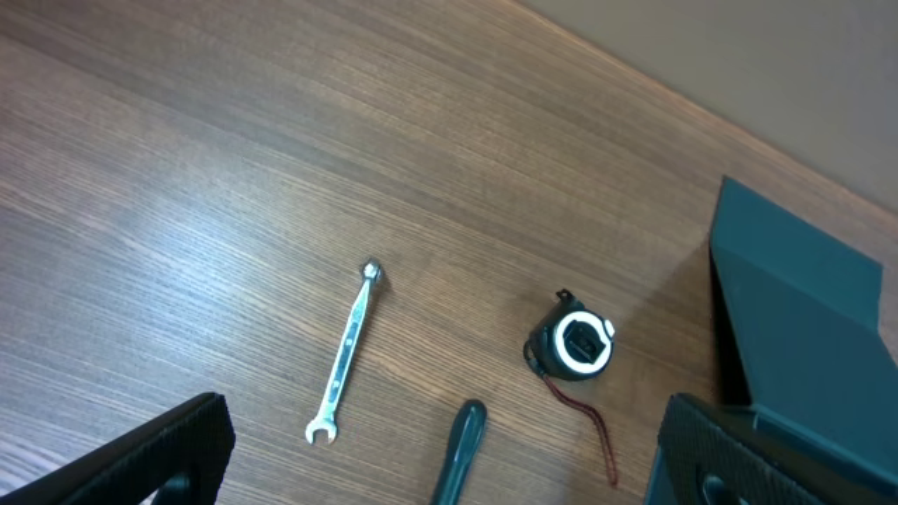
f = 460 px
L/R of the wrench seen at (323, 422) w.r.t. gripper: left
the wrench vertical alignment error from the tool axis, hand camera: down by 0.162 m
